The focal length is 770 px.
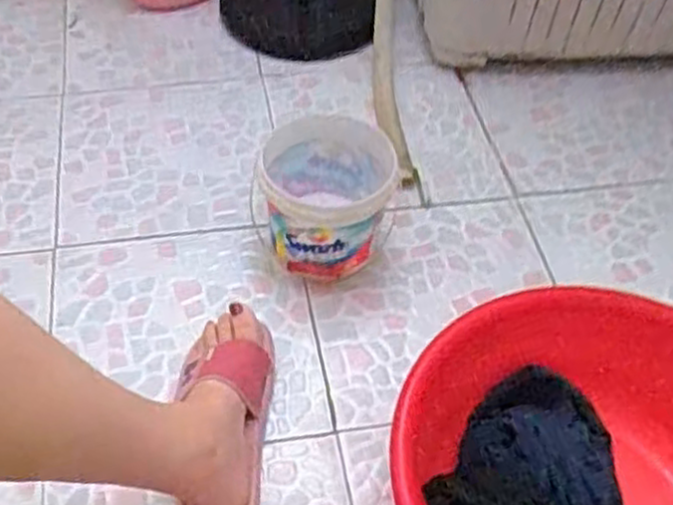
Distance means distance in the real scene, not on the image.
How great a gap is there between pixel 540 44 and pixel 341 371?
59.4 cm

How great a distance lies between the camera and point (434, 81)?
1127mm

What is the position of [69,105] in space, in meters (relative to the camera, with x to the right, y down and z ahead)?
(-0.360, -0.198, 1.033)

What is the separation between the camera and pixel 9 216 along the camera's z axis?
92.8cm

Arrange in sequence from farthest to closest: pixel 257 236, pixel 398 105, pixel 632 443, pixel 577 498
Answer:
1. pixel 398 105
2. pixel 257 236
3. pixel 632 443
4. pixel 577 498

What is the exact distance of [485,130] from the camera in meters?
1.095

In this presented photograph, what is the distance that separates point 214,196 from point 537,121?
47.0cm

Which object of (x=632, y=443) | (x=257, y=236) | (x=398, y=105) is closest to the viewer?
(x=632, y=443)

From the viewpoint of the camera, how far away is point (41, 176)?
3.171 feet

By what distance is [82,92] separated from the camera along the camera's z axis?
1057mm

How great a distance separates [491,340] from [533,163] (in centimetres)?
39.8

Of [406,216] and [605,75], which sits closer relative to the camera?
[406,216]

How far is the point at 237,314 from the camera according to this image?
2.612 feet

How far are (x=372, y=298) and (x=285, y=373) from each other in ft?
0.472

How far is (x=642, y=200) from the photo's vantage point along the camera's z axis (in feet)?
3.288

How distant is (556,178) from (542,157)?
42 mm

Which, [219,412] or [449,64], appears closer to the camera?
[219,412]

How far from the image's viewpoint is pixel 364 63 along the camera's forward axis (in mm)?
1124

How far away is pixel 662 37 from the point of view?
1118 millimetres

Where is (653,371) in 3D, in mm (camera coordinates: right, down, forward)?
(301, 113, 738)

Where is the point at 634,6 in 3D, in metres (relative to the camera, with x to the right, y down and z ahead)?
(0.405, -0.334, 1.074)

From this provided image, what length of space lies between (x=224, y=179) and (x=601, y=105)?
552 millimetres
